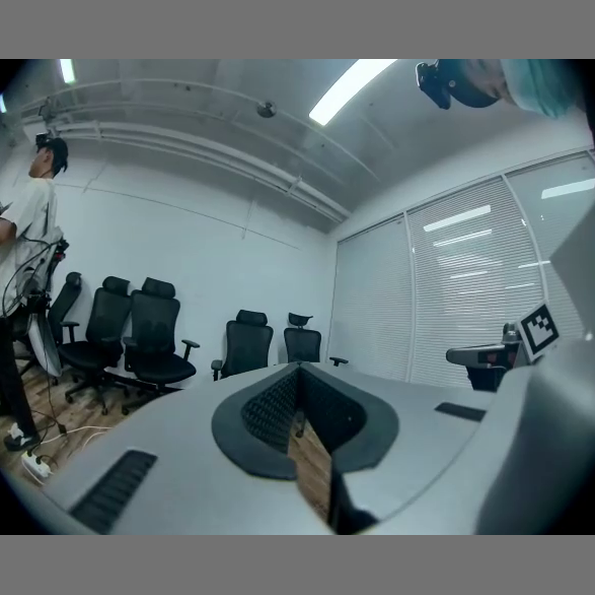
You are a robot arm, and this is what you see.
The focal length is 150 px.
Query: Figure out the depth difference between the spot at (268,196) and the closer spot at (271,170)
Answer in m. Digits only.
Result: 0.56
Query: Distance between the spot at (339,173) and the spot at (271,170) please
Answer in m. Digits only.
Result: 1.24
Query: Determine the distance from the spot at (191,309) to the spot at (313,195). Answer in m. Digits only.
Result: 2.03
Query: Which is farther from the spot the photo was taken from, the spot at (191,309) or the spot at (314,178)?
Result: spot at (314,178)
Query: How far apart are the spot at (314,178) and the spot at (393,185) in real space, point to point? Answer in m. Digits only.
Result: 1.33
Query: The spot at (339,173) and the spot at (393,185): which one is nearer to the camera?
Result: spot at (393,185)
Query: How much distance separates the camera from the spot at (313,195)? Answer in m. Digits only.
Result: 1.76
